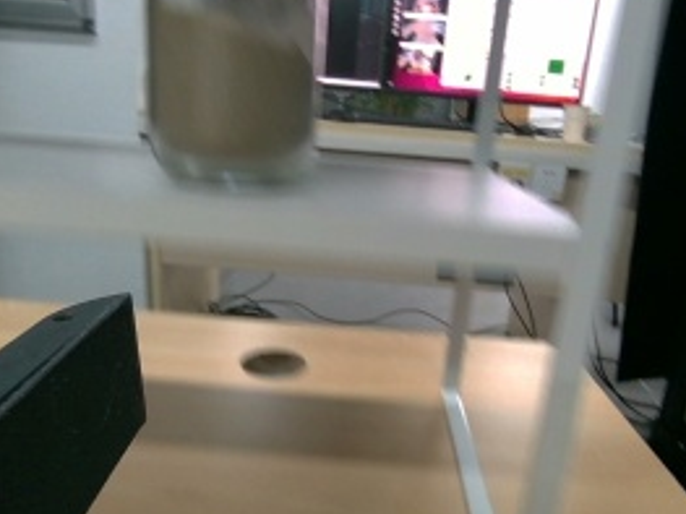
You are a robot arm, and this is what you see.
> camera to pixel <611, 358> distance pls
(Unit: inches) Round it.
56in.
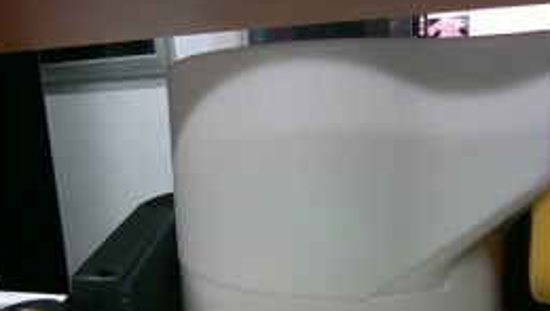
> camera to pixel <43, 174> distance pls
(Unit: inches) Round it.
57in.
